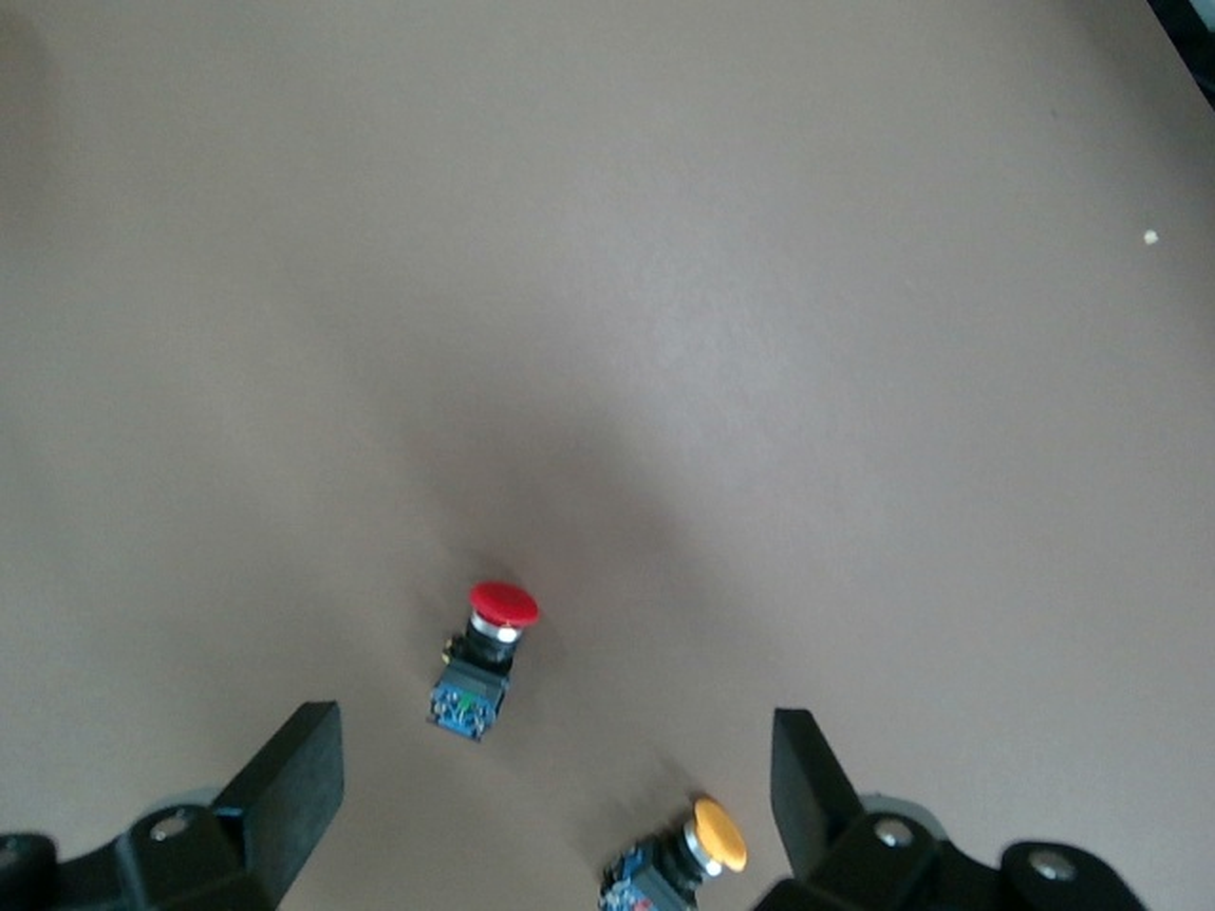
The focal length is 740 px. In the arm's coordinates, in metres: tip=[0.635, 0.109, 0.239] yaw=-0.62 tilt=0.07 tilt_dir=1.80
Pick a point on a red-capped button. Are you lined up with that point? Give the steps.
Red-capped button: pixel (504, 606)
Where the gripper would land: (612, 536)
Error right in the picture ~ -0.056 m
Error up in the picture ~ -0.033 m
Picture right, in the arm's axes = (cos(yaw), sin(yaw)) = (cos(-0.62), sin(-0.62)) = (0.814, -0.581)
Picture up, in the arm's axes = (-sin(yaw), cos(yaw)) = (0.581, 0.814)
Move = error right * picture right + error up * picture up = -0.056 * (0.814, -0.581) + (-0.033) * (0.581, 0.814) = (-0.065, 0.006) m
Target = tip + move = (0.635, 0.109) + (-0.065, 0.006) = (0.570, 0.115) m
Length of the move = sqrt((-0.065)**2 + 0.006**2) = 0.065 m
Lined up (within 0.02 m)? 0.065 >= 0.02, so no
